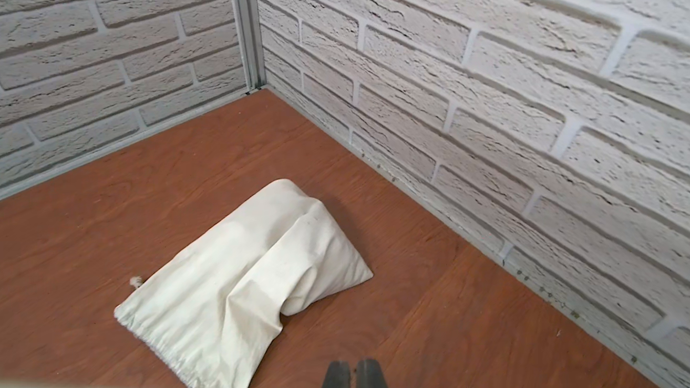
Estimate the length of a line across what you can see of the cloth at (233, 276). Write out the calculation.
Actual size ≈ 13.2 cm
Endpoints: (198, 238), (281, 327)
Apparent size = √((281 - 198)² + (327 - 238)²) = 122 px
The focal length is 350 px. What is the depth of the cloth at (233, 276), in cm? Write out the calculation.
Distance from the camera = focal length × actual size / apparent size = 350 × 13.2 / 122 = 37.9 cm
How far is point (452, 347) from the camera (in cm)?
40.7
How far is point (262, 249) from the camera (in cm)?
39.5
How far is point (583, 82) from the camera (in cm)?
35.1
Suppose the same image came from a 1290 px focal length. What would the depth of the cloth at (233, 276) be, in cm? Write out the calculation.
Distance from the camera = focal length × actual size / apparent size = 1290 × 13.2 / 122 = 139.6 cm
